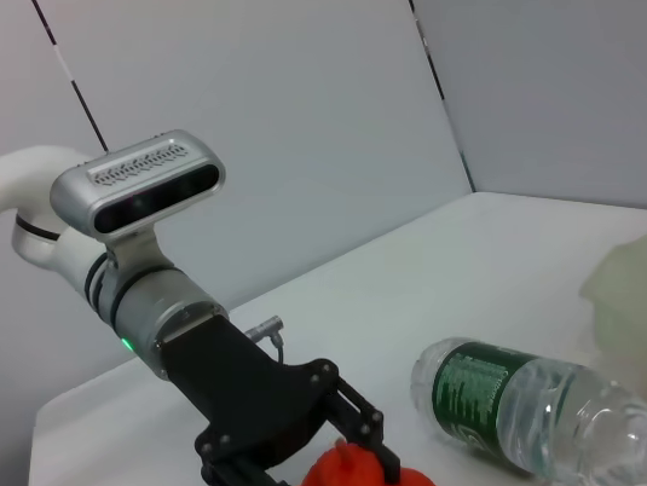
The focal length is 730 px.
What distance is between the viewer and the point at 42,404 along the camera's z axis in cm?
83.2

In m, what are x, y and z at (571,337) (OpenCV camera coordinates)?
(0.174, 0.067, 0.517)

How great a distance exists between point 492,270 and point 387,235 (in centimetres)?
24.7

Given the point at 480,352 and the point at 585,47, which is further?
the point at 585,47

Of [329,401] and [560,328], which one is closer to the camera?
[329,401]

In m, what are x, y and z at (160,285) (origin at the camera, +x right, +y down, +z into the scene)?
(-0.097, 0.026, 0.433)

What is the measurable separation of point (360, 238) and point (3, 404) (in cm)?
45.8

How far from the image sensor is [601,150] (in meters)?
0.706

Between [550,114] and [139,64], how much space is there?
43.9 cm

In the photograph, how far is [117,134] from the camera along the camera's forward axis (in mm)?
813

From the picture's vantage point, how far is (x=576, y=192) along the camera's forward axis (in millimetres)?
771

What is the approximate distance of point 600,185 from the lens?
2.400 ft

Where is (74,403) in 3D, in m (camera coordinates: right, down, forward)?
(-0.263, 0.170, 0.774)

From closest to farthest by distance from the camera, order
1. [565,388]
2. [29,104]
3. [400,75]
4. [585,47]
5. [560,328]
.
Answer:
[565,388], [560,328], [585,47], [29,104], [400,75]

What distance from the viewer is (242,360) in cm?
38.4

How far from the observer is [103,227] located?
390 mm

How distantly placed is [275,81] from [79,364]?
397 millimetres

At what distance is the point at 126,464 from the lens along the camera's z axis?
1.940 feet

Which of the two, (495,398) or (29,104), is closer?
(495,398)

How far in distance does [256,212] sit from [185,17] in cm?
23.2

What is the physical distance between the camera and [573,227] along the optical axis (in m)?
0.710

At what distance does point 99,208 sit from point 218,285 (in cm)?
50.0

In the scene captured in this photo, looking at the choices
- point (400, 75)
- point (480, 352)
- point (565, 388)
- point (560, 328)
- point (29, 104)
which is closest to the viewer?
point (565, 388)
